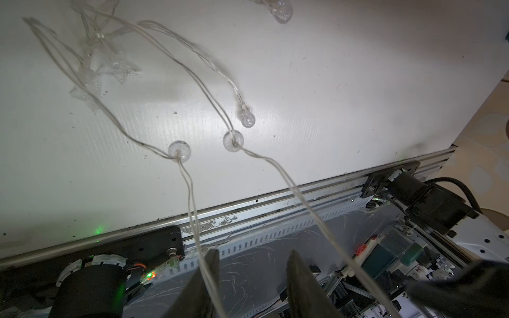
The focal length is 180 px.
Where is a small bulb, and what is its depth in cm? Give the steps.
Pixel: (179, 149)
Edges: (168, 150), (190, 152)
Apparent size = √((190 − 168)² + (152 − 150)²) = 22 px
Actual size ≈ 2.3 cm
Distance = focal length × actual size / apparent size = 180 × 2.3 / 22 = 18.8 cm
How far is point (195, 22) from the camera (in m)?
0.15
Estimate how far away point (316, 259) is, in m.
0.56
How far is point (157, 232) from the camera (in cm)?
23.4
